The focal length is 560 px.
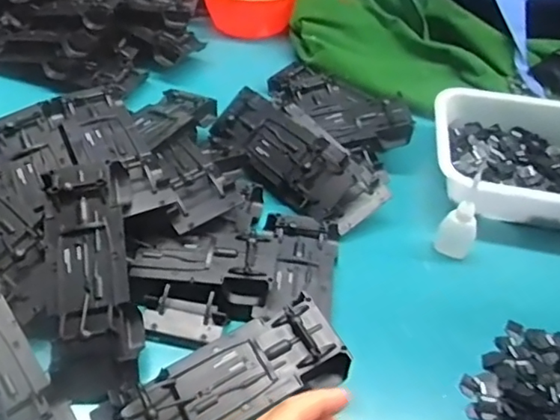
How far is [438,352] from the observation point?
1.670ft

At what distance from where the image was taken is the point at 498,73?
807mm

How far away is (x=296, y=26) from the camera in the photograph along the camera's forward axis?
79.6cm

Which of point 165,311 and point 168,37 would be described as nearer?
point 165,311

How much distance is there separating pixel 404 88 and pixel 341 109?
0.160m

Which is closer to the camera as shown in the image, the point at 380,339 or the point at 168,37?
the point at 380,339

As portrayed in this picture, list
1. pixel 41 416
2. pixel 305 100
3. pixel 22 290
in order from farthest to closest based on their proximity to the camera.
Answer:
1. pixel 305 100
2. pixel 22 290
3. pixel 41 416

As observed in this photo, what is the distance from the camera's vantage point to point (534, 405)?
45.9 centimetres

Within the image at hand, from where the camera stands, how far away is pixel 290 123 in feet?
2.052

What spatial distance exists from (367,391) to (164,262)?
0.205m

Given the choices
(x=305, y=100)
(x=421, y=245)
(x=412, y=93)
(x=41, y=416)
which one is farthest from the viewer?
(x=412, y=93)

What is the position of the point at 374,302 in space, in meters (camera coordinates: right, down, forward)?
(0.087, 0.085, 0.540)

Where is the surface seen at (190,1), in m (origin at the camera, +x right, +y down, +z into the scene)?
(-0.127, -0.294, 0.765)

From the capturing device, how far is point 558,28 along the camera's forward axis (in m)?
0.912

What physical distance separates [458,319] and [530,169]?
0.772 ft

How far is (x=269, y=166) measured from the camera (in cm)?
61.8

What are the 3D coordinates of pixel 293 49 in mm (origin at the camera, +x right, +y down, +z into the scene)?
(18, -237, 817)

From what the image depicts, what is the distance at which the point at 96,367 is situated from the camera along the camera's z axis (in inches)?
17.73

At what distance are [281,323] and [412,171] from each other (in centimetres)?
30.1

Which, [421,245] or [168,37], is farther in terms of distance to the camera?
[168,37]

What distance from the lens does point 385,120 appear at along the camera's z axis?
65.0 cm

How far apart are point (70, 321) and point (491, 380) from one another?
34.6 centimetres

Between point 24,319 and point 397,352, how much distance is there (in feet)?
1.037
